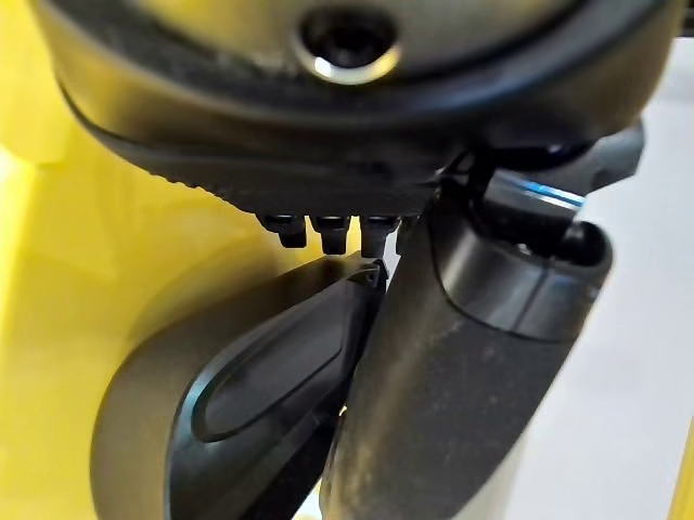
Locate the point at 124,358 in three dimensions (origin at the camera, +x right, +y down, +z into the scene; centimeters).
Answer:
(-8.5, 3.0, 11.6)

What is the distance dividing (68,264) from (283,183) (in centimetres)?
8.9

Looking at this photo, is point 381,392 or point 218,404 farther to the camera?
point 218,404

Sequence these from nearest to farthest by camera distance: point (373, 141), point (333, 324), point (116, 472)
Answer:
point (373, 141) < point (116, 472) < point (333, 324)

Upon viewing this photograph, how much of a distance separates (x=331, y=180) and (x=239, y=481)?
97 millimetres

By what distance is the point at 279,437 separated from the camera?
0.113 meters

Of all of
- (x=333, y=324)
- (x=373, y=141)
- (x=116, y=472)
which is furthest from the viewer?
(x=333, y=324)

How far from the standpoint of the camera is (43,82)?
0.091 metres

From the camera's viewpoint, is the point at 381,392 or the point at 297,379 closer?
the point at 381,392

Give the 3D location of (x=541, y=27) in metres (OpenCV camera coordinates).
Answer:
(0.020, -0.028, 0.037)

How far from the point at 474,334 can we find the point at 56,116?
0.421ft

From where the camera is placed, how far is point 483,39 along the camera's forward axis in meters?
0.039

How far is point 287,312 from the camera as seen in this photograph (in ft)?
0.343

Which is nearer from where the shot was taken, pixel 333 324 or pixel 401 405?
pixel 401 405

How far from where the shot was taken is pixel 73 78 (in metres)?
0.046

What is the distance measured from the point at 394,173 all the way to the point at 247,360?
0.227ft

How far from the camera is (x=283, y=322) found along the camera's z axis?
0.339 feet

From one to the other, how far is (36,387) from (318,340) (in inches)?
3.43

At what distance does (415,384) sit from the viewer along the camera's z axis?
59 mm

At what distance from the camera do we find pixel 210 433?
0.090 meters

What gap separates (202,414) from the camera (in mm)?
87

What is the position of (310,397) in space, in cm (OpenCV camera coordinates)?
(-2.0, 4.6, 12.0)
